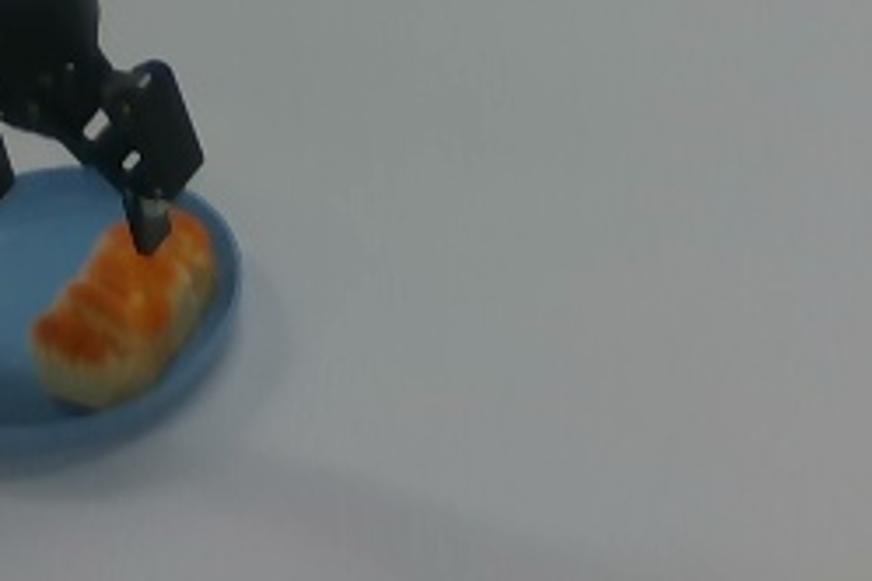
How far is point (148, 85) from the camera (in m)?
0.91
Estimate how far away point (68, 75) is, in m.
0.92
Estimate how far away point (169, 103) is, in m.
0.92
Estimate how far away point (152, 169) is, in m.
0.93
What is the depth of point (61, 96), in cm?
92.9
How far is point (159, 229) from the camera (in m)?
0.96
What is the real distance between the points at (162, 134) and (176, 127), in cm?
1.0
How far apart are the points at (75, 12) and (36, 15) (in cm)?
2.1
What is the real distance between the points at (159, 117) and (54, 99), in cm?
4.8
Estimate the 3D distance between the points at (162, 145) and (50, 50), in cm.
6.5
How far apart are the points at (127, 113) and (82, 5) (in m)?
0.05
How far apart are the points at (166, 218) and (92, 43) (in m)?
0.10
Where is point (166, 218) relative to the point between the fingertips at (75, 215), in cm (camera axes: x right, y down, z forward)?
4.3, -0.3, -4.1
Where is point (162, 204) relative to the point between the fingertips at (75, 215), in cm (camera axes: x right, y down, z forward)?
4.2, -0.9, -4.5
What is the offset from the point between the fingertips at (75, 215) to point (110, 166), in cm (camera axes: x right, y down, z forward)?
1.9, -2.8, -6.3
